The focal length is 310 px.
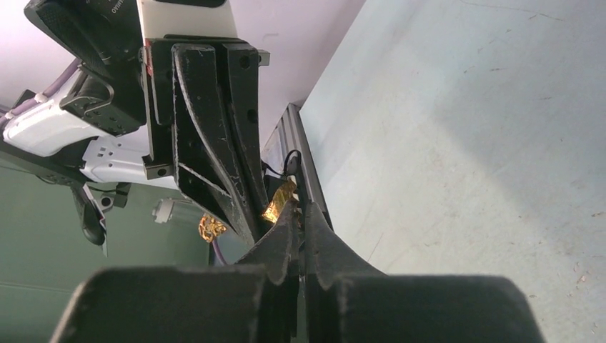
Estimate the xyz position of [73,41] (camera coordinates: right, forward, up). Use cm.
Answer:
(-16.2, 21.3, 9.1)

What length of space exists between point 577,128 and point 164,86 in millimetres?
267

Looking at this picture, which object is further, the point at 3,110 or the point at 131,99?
the point at 3,110

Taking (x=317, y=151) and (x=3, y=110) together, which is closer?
(x=317, y=151)

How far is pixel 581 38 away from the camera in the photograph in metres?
0.221

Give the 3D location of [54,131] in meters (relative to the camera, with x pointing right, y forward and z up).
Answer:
(-0.286, 0.348, 0.046)

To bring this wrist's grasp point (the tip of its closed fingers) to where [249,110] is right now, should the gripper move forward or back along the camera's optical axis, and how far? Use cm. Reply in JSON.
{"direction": "forward", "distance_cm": 4.3}

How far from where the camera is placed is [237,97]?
18.5 cm

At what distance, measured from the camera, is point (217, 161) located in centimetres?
17.9

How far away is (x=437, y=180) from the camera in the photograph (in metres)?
0.293

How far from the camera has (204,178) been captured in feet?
0.643

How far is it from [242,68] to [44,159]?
39.0 cm

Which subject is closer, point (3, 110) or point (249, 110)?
point (249, 110)

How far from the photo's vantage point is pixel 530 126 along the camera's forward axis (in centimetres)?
23.2

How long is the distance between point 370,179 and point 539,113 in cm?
19.1

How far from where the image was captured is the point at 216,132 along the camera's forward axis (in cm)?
17.9

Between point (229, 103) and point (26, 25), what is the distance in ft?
2.224

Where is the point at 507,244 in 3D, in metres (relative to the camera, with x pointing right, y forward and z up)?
(0.145, 0.219, -0.052)

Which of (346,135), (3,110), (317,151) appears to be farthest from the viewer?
(3,110)

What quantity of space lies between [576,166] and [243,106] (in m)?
0.217

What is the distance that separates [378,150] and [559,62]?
0.197 meters

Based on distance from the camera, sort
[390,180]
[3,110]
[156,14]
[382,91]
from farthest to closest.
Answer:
[3,110], [382,91], [390,180], [156,14]

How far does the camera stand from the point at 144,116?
0.915 feet

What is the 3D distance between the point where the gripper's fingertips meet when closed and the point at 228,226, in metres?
0.071

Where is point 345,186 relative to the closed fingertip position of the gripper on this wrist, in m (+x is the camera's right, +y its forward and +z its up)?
(0.057, 0.281, -0.003)

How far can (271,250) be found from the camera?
3.43 inches

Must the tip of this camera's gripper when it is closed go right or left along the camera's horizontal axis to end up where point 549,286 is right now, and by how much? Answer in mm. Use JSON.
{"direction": "right", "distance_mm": 154}
